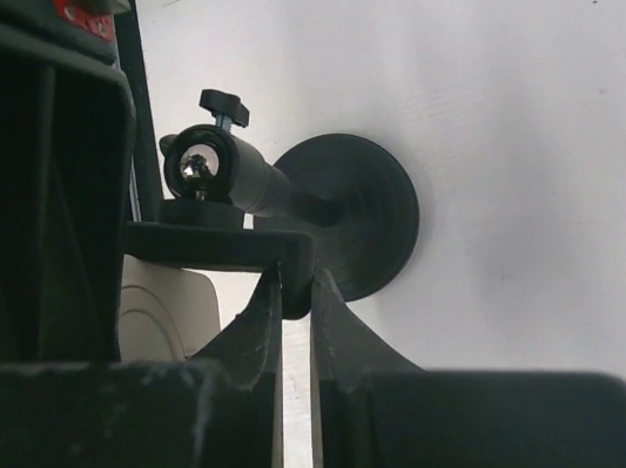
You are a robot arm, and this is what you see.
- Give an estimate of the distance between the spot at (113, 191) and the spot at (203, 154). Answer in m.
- approx 0.056 metres
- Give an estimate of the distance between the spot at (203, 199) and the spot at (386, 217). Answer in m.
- approx 0.174 metres
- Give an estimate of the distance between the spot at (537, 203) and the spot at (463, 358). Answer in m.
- approx 0.103 metres
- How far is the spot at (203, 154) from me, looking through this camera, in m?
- Maybe 0.144 metres.
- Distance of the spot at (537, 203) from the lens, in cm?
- It's about 27.6 centimetres away.
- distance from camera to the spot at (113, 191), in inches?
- 3.6 inches.
